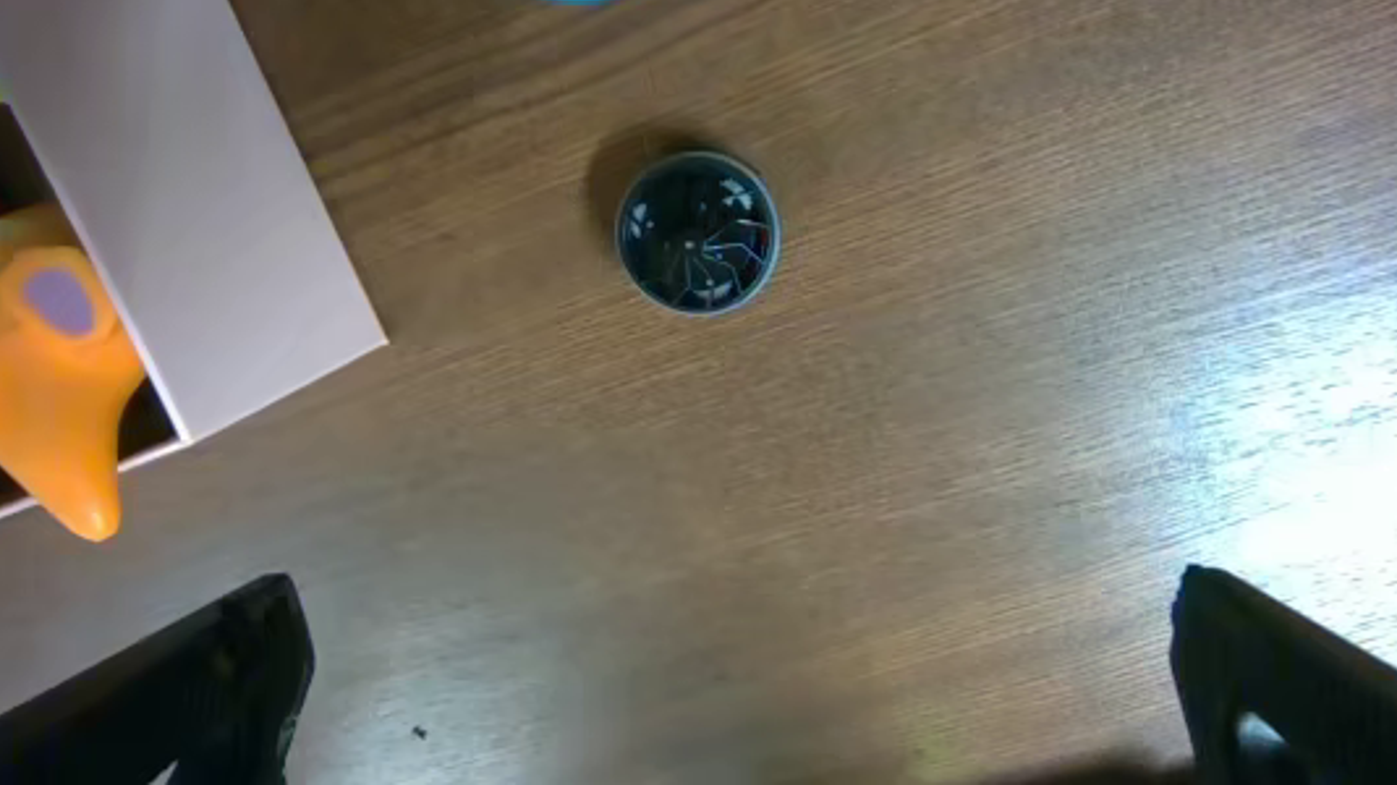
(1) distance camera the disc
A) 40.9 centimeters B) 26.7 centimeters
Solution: B) 26.7 centimeters
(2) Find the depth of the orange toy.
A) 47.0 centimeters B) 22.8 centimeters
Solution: B) 22.8 centimeters
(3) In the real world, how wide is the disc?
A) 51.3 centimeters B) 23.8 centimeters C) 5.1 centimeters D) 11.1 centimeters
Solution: C) 5.1 centimeters
